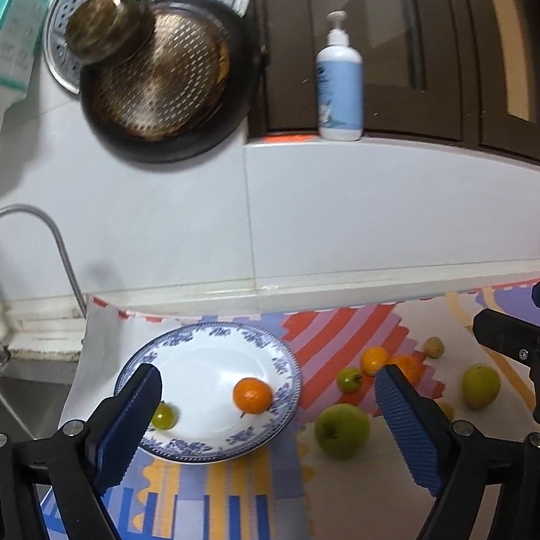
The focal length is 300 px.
**Suppose the curved faucet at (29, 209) gets bumped rightward in the photo. Does that move it toward the centre?**
Yes

**Compared with the curved faucet, which side edge of the frame is the orange fruit at (253, 396) farther from, right or left?**
Left

**If sunlight bounced off a mirror at the green apple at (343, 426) and landed on the orange fruit at (253, 396), which way in the frame would the reflected light travel, right or left?**
Left

**If you crop this photo a little at a time from the top edge, which of the curved faucet or the orange fruit at (253, 396) gets cut off first?**
The curved faucet

**If you scatter-plot the objects' pixel coordinates on matplotlib's default y-up axes without inverting them, which of the curved faucet or the green apple is plotted higher?**
The green apple

